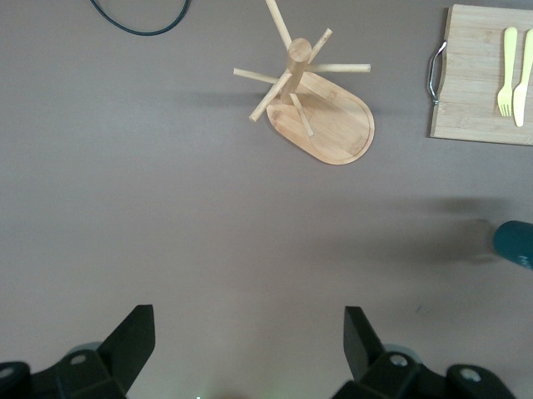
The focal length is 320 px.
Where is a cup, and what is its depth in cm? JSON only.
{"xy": [515, 244], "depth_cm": 58.2}
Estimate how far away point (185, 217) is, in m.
0.655
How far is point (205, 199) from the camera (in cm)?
65.0
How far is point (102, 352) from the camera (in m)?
0.116
